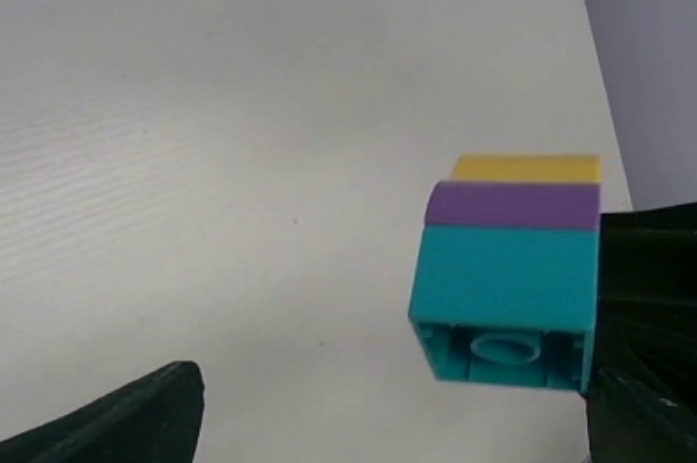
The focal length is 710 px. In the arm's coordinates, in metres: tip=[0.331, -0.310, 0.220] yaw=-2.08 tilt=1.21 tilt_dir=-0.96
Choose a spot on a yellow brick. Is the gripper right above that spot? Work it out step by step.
Yellow brick: pixel (476, 167)
Spot straight below the gripper: (388, 379)
Offset right in the image: about 0.008 m
Offset up in the image: about 0.045 m
Image right, in the arm's axes = (cos(yaw), sin(yaw)) = (cos(-2.08), sin(-2.08)) = (-0.487, -0.873)
Image up, in the arm's axes = (-sin(yaw), cos(yaw)) = (0.873, -0.487)
Move = offset right * image right + offset up * image up = 0.008 * (-0.487, -0.873) + 0.045 * (0.873, -0.487) = (0.035, -0.029) m
Target = tip + move = (0.331, -0.310) + (0.035, -0.029) = (0.366, -0.339) m
Distance to move = sqrt(0.035^2 + (-0.029)^2) = 0.045 m
Lined up (within 0.02 m)? 0.045 >= 0.02, so no
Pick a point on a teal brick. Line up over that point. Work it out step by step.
Teal brick: pixel (503, 298)
Spot straight below the gripper: (388, 379)
Offset right in the image: about -0.011 m (as if seen from straight overhead; perspective puts the point's pixel right of the landing spot)
Offset up in the image: about 0.013 m
Image right, in the arm's axes = (cos(yaw), sin(yaw)) = (cos(-2.08), sin(-2.08)) = (-0.487, -0.873)
Image up, in the arm's axes = (-sin(yaw), cos(yaw)) = (0.873, -0.487)
Move = offset right * image right + offset up * image up = -0.011 * (-0.487, -0.873) + 0.013 * (0.873, -0.487) = (0.017, 0.003) m
Target = tip + move = (0.331, -0.310) + (0.017, 0.003) = (0.348, -0.307) m
Distance to move = sqrt(0.017^2 + 0.003^2) = 0.017 m
Lined up before the move (within 0.02 m)? 0.017 < 0.02, so yes
